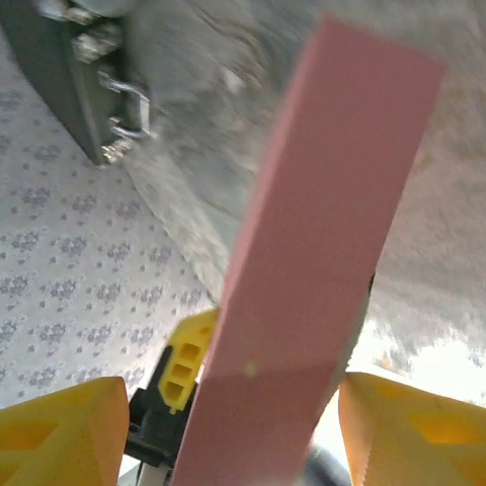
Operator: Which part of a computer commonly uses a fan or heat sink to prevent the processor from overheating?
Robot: The cooling system
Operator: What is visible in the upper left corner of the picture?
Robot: It is a dark case-like object with metal hardware resembling a latch.
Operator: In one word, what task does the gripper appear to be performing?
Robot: Grasping
Operator: Does the spot at (329, 224) lie on the left-hand or right-hand side of the gripper?
Robot: right
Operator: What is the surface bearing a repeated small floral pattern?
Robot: It appears to be a pale wall or covering decorated with small grey flowers.
